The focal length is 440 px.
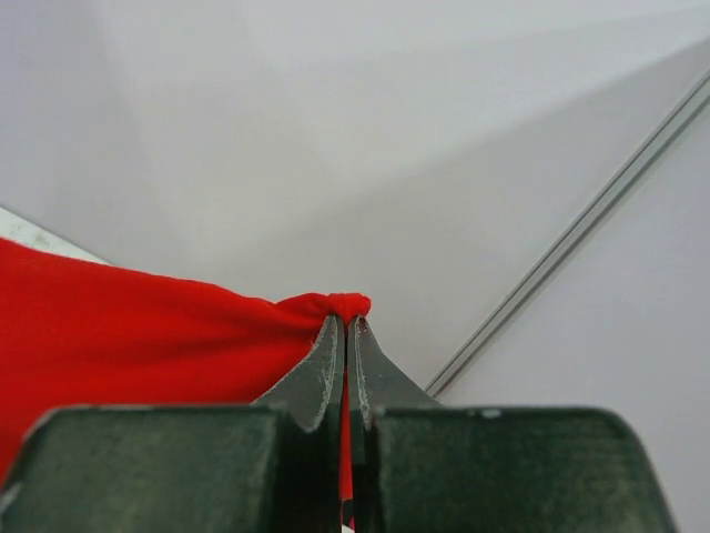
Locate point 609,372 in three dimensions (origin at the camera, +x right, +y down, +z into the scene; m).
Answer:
(0.315, 0.129, 0.528)

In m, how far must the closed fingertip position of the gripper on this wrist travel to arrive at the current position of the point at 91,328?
0.092

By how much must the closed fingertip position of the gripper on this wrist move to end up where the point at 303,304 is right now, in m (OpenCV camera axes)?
(-0.015, -0.008, 0.002)

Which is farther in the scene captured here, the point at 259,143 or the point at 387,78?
the point at 259,143

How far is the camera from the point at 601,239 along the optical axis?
656 mm

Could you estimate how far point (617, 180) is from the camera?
2.140ft

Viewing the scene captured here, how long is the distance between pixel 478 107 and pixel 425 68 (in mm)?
98

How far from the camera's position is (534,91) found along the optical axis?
62.6 centimetres

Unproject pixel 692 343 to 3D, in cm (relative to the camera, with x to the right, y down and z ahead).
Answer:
(35.7, 8.0, 45.1)

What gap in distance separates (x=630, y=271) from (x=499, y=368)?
26.4 centimetres

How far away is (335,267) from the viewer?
814mm

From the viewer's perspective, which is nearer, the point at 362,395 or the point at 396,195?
the point at 362,395

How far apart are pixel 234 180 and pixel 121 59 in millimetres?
256

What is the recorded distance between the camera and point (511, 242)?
73.2cm

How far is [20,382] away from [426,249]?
0.664 meters

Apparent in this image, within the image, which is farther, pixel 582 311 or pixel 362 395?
pixel 582 311

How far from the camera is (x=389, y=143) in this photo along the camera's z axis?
0.691 metres

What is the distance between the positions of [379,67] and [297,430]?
679 mm

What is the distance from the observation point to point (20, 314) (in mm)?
154

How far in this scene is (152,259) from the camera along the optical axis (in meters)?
0.876

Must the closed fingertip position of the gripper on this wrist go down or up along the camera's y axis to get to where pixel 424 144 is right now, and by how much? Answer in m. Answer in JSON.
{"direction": "up", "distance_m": 0.214}

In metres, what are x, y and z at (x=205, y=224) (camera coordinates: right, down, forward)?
(-0.278, -0.081, 0.817)

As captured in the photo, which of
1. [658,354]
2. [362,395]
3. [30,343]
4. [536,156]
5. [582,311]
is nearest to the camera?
[362,395]

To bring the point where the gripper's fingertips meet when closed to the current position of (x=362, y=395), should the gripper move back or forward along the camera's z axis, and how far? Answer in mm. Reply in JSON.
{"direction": "back", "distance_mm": 66}

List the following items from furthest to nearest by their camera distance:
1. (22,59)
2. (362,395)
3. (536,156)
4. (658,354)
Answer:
(22,59) > (536,156) > (658,354) > (362,395)

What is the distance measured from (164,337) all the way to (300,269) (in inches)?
26.65

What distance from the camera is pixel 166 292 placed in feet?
0.495
